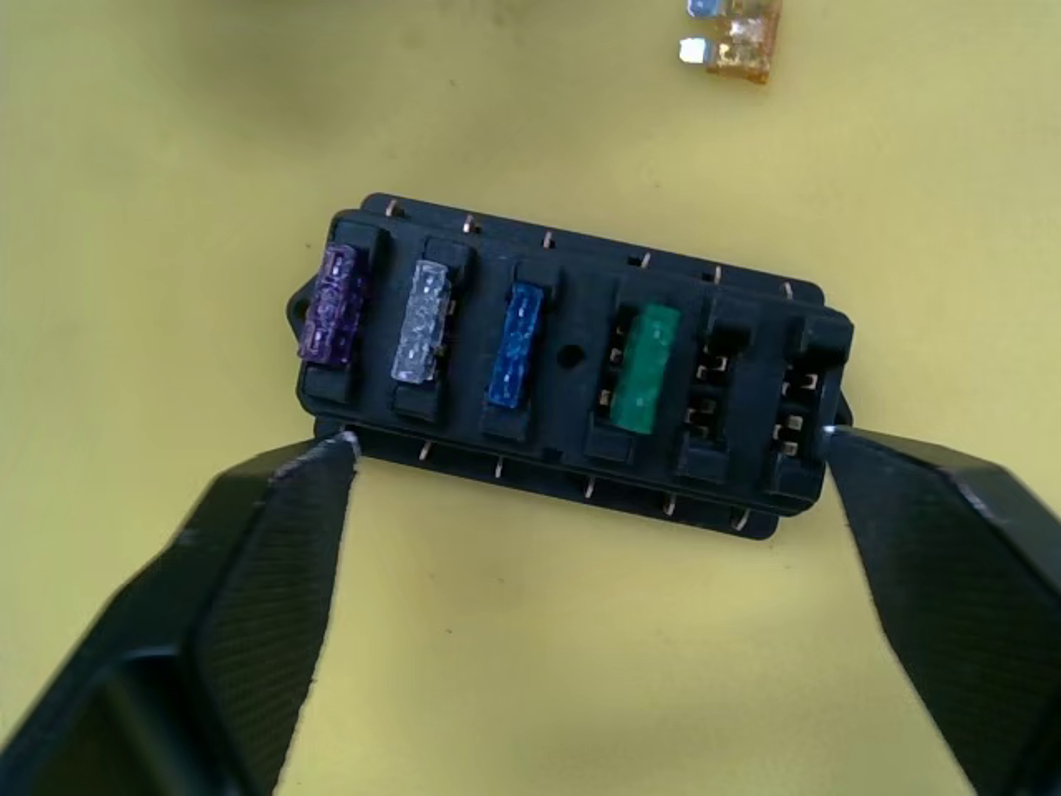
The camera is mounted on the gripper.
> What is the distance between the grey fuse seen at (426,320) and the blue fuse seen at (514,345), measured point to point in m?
0.016
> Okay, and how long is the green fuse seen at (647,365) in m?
0.022
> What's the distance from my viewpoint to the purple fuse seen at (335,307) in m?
0.112
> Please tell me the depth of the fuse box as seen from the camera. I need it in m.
0.116
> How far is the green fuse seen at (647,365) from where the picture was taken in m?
0.111
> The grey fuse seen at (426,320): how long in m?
0.021
